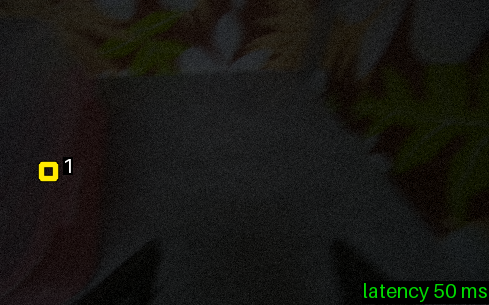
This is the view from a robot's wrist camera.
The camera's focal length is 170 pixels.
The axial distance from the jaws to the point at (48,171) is 5.3 cm.
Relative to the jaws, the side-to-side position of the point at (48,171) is 15.1 cm to the left.
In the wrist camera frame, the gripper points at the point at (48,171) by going up.
